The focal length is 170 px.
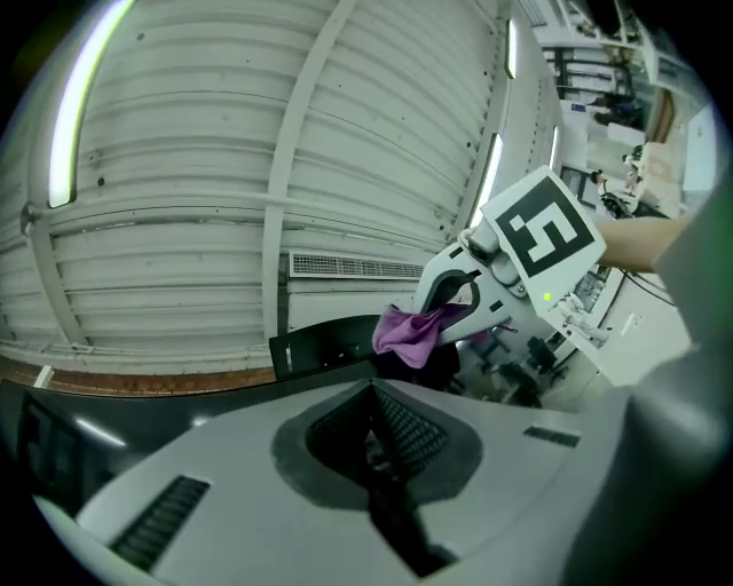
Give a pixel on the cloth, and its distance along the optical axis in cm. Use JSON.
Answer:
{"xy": [411, 332], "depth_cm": 16.6}

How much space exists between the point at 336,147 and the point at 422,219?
1.062 m

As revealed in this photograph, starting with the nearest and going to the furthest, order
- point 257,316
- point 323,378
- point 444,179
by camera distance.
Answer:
point 323,378 < point 257,316 < point 444,179

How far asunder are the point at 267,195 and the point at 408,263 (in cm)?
123.7

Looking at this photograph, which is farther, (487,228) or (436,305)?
(436,305)

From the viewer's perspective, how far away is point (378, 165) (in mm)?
1165

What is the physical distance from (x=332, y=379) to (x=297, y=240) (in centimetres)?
125.6

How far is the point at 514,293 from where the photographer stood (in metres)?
0.115

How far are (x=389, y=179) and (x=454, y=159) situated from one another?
0.863 m

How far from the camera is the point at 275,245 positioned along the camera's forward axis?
0.943 m

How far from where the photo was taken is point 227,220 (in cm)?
88.4

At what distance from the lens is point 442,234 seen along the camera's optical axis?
6.227 feet

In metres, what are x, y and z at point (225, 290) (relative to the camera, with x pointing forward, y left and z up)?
(1.073, 1.033, 0.038)

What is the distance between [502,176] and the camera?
1.273 meters

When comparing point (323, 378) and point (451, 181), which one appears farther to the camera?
point (451, 181)

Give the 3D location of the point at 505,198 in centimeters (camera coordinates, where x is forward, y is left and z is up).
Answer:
(9.6, -10.1, 7.0)

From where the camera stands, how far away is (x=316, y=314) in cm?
119.8

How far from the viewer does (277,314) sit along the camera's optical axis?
1.210 metres
